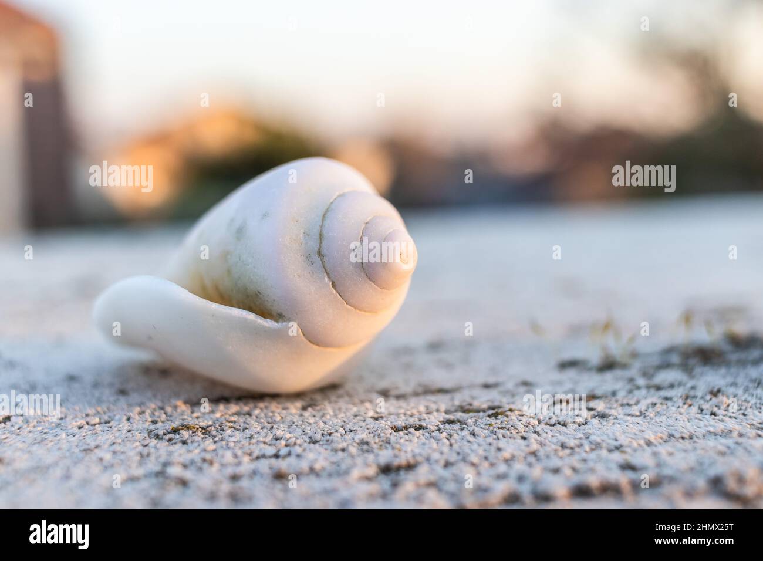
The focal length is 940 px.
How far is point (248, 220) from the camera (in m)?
0.120
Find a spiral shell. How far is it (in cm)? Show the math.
Pixel: (272, 281)
Opposite edges: (119, 341), (405, 229)
Size in the image = √((405 - 119)² + (341 - 229)²) = 307 px
Real size ≈ 3.9 cm
Depth = focal length × real size / size in the image = 940 × 3.9 / 307 = 11.9 cm
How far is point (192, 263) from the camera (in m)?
0.129
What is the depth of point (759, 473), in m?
0.093
